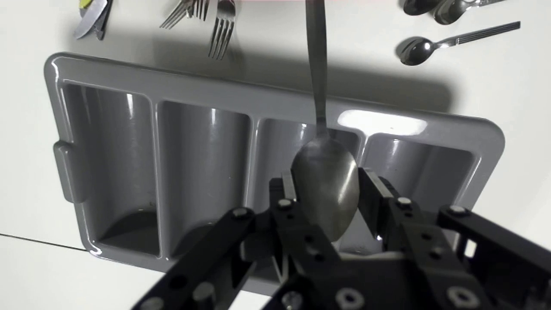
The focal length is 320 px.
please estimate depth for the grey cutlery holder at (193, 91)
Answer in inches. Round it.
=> about 14 in
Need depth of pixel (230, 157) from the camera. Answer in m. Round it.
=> about 0.47 m
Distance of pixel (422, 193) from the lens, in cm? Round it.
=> about 43 cm
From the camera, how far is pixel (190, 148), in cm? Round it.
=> about 46 cm
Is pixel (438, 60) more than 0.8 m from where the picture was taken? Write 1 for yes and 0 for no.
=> 0
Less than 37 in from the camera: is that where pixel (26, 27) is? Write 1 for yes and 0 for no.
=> 1
